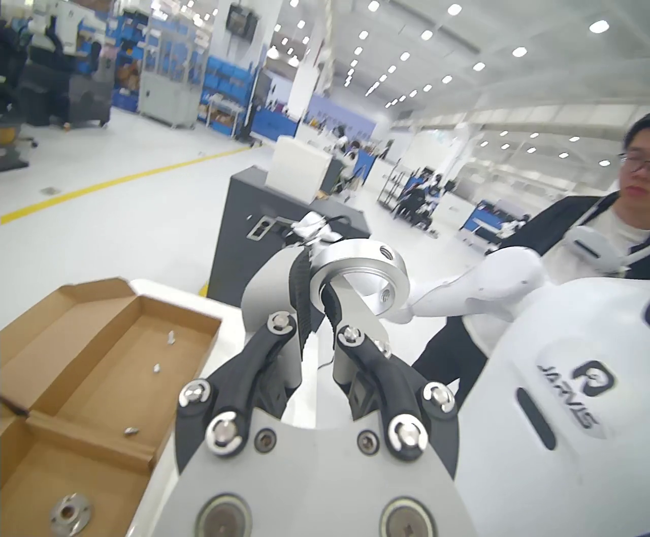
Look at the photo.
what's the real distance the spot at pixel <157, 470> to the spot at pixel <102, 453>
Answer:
I'd say 9.4 cm.
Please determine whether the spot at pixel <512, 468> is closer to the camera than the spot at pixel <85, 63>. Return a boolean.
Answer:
True
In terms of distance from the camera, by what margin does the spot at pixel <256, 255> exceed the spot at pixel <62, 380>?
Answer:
The spot at pixel <256, 255> sits 92.0 cm further back.
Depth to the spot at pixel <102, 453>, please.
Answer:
Estimated at 35.5 cm.
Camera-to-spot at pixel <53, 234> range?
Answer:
Maybe 160.0 cm.
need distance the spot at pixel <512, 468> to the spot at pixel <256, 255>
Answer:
Around 124.3 cm.
